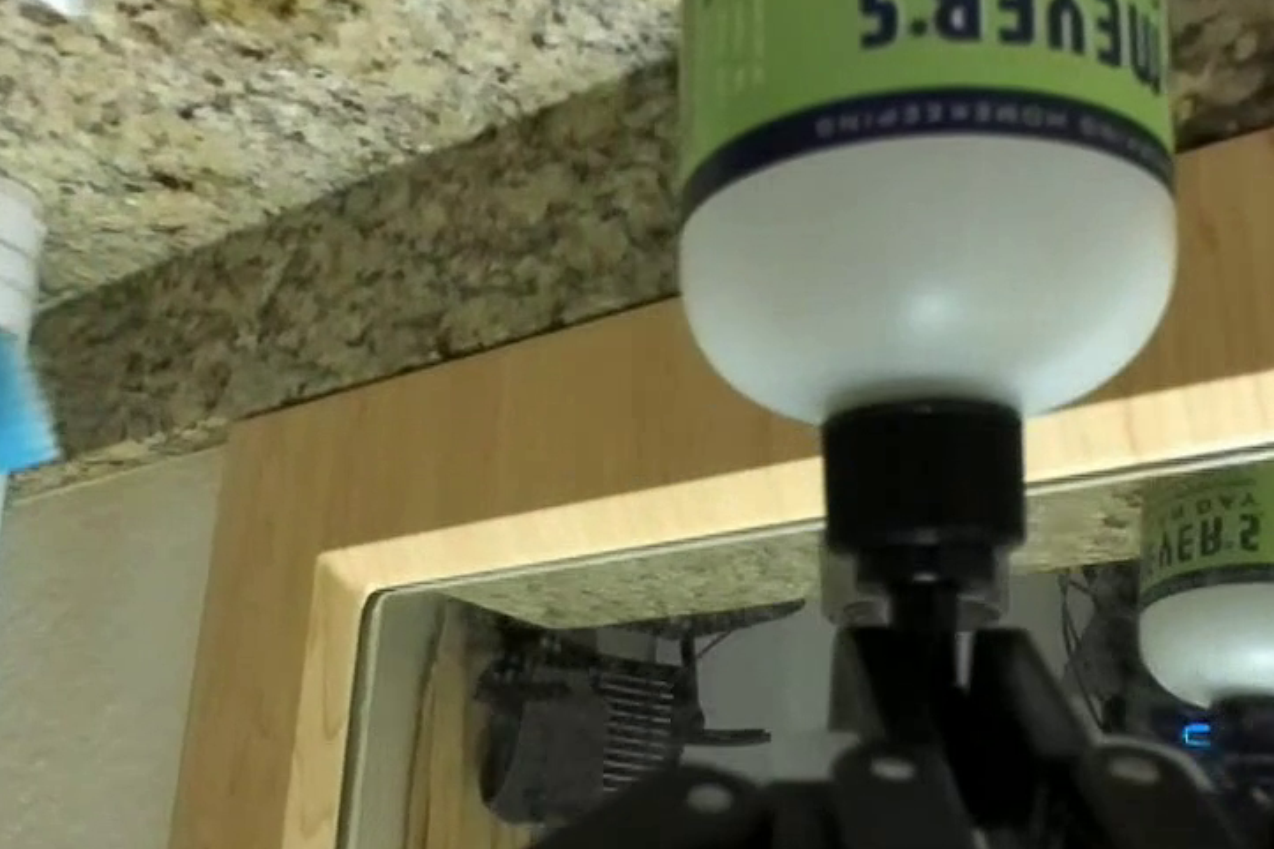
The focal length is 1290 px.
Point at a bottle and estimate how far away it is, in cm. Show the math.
Pixel: (930, 258)
Edge pixels: (680, 275), (1172, 275)
Size in pixels = 1172 - 680 = 492 px
Actual size ≈ 6.3 cm
Distance from the camera = focal length * actual size / size in pixels = 1290 * 6.3 / 492 = 16.5 cm
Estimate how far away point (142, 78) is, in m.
0.397
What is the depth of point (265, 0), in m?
0.363
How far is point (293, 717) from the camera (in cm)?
39.6
